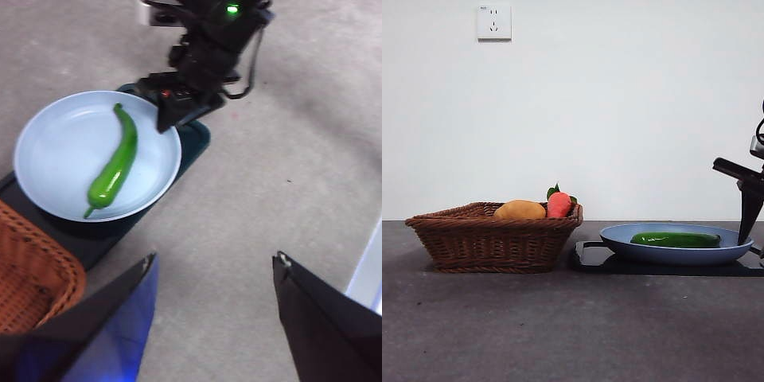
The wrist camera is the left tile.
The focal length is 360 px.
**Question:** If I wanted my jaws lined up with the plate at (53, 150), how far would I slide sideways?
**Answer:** Just about 21.1 cm to the left.

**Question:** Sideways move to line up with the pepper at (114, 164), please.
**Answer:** Maybe 12.8 cm to the left.

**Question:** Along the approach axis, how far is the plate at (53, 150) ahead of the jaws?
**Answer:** About 34.2 cm.

